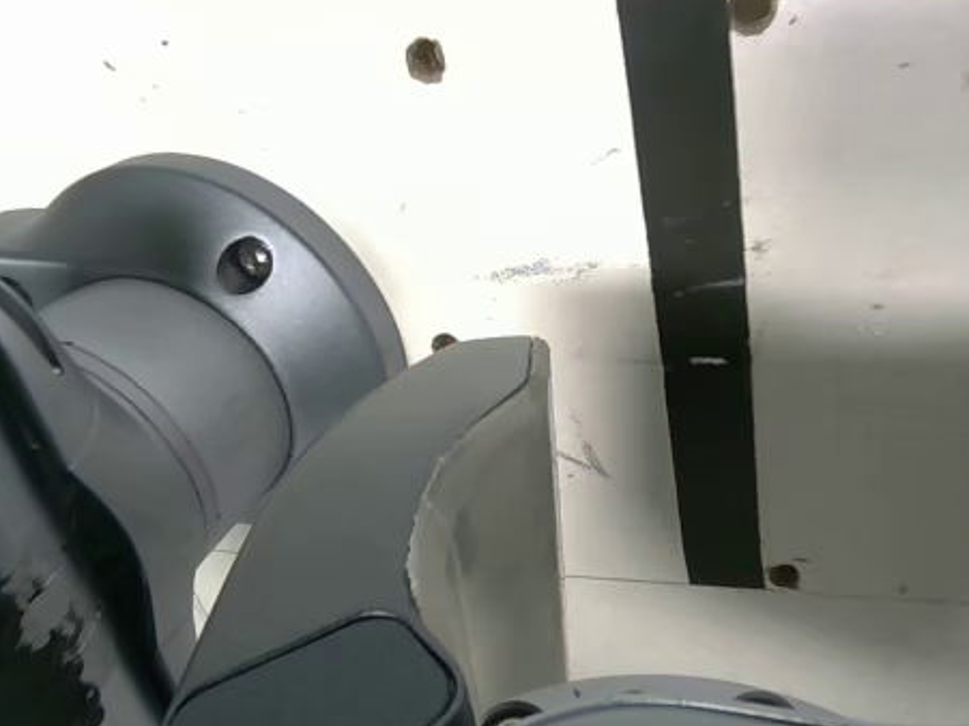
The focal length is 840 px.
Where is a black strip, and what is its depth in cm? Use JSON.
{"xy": [673, 13], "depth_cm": 15.3}
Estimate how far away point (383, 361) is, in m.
0.203
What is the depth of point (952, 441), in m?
0.184
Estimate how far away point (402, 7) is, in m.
0.165
